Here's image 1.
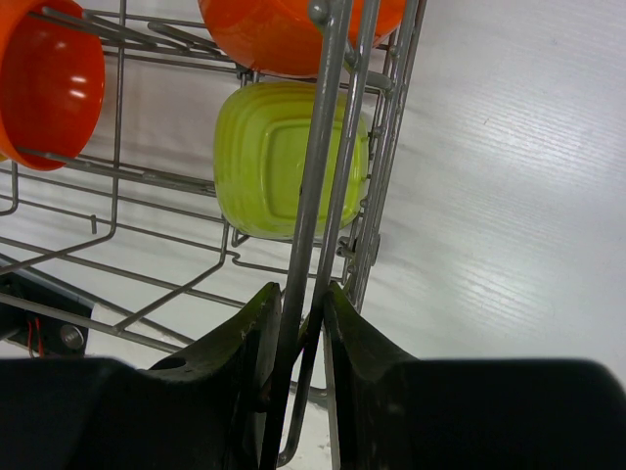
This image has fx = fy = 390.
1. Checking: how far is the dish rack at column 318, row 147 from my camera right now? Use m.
The camera is 0.100 m from the dish rack at column 318, row 147.
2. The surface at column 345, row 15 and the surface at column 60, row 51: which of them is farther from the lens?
It's the surface at column 60, row 51.
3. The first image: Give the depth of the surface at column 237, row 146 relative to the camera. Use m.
Somewhere near 0.207 m.
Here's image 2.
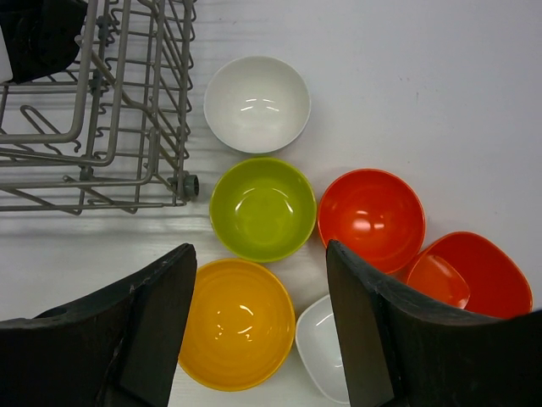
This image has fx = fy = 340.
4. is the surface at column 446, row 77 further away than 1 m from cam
no
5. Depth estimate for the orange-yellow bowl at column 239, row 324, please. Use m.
0.357 m or so.
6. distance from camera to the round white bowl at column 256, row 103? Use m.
I'd say 0.411 m.
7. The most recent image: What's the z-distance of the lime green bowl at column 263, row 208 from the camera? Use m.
Close to 0.396 m.
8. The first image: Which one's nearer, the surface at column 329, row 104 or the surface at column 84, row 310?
the surface at column 329, row 104
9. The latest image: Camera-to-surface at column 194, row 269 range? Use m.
That's 0.144 m.
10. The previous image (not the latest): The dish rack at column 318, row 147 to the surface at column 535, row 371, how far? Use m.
About 0.078 m apart.
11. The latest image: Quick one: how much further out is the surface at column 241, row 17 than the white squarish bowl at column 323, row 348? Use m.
0.091 m more distance.
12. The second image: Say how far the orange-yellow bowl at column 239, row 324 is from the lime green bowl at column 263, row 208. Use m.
I'd say 0.132 m.
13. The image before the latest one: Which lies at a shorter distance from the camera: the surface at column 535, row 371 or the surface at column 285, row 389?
That's the surface at column 535, row 371.
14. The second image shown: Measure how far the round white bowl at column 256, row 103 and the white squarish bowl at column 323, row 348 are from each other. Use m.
That's roughly 0.295 m.
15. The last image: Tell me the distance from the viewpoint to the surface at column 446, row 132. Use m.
Depth: 0.429 m.
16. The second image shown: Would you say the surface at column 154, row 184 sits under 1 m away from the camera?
yes
